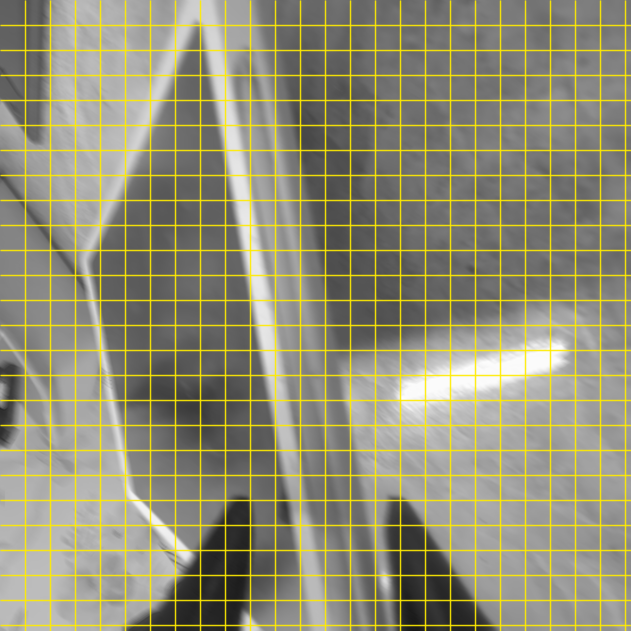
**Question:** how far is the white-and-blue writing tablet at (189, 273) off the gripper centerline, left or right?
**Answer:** left: 0.047 m

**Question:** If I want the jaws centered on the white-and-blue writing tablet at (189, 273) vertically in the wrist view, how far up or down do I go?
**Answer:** up: 0.046 m

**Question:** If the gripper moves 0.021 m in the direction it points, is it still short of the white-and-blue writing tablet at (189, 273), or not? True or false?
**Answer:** true

